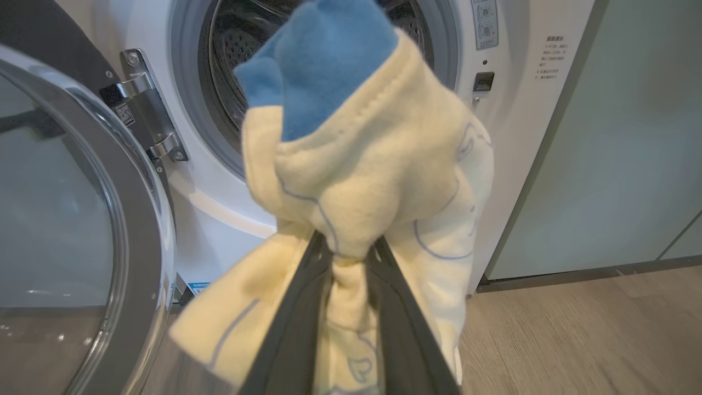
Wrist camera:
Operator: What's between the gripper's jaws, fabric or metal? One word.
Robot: Fabric
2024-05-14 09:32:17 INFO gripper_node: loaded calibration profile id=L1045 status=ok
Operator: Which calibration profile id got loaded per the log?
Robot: The loaded calibration profile id is L1045.
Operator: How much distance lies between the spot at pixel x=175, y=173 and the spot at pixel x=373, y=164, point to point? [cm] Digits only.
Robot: 40.6
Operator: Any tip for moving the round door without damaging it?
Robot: Swing it gently on its hinge
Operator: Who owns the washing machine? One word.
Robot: Unknown
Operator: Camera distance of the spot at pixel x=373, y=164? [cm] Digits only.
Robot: 7.2
